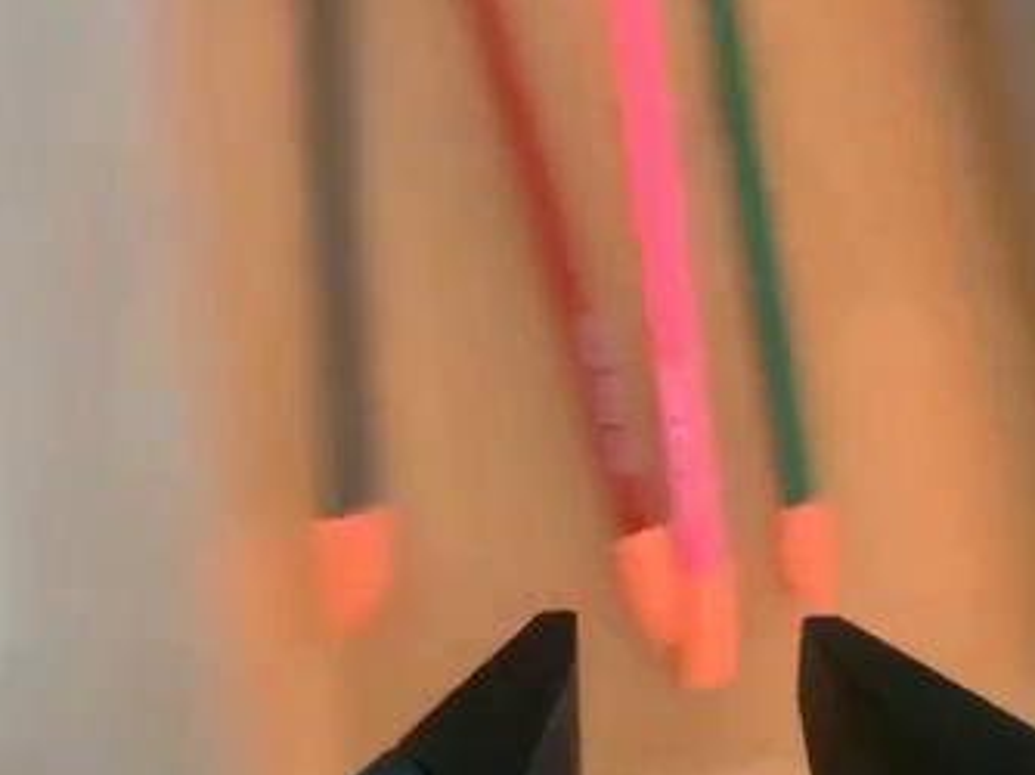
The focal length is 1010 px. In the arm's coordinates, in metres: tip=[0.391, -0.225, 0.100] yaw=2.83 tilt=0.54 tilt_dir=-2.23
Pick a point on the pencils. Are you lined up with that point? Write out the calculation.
Pencils: pixel (667, 348)
Where the gripper would land: (534, 655)
Offset right in the image ≈ 0.028 m
Offset up in the image ≈ 0.068 m
Image right, in the arm's axes = (cos(yaw), sin(yaw)) = (cos(2.83), sin(2.83)) = (-0.952, 0.307)
Image up, in the arm's axes = (-sin(yaw), cos(yaw)) = (-0.307, -0.952)
Move = offset right * image right + offset up * image up = 0.028 * (-0.952, 0.307) + 0.068 * (-0.307, -0.952) = (-0.048, -0.056) m
New position = tip + move = (0.391, -0.225) + (-0.048, -0.056) = (0.343, -0.281) m
Length of the move = sqrt((-0.048)^2 + (-0.056)^2) = 0.074 m
Lined up (within 0.02 m)? 0.074 >= 0.02, so no
